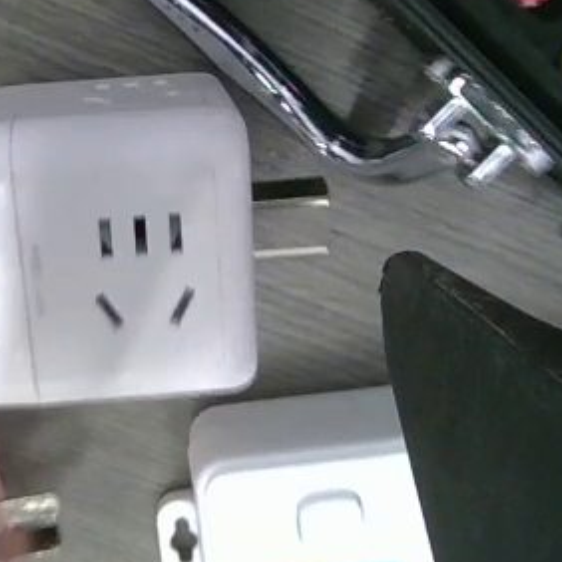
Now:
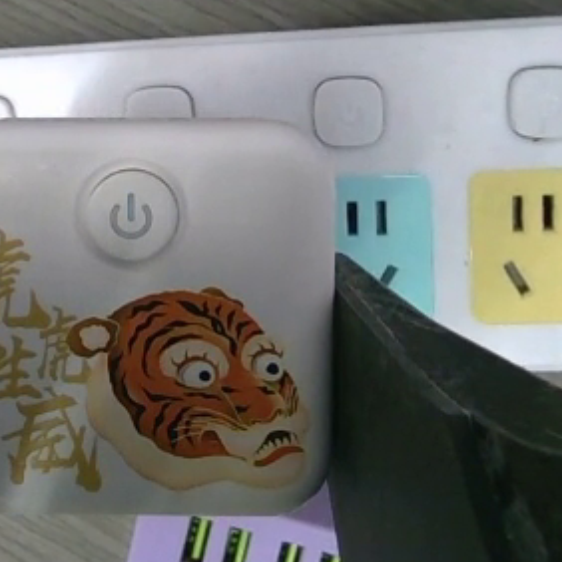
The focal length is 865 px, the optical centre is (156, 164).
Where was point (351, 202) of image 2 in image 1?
out of view
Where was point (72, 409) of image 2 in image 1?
out of view
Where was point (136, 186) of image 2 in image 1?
out of view
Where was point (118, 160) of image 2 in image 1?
out of view
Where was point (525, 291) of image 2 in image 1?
out of view
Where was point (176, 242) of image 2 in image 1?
out of view
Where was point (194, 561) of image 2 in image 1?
out of view
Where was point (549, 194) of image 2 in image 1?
out of view
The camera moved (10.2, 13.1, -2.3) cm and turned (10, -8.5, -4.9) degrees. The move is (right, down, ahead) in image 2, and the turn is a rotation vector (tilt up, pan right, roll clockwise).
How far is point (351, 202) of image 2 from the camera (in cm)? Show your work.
In image 1: out of view, so can't triangulate
Estimated depth ≈ 19.2 cm
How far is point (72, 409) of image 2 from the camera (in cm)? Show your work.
In image 1: out of view, so can't triangulate
Estimated depth ≈ 11.9 cm
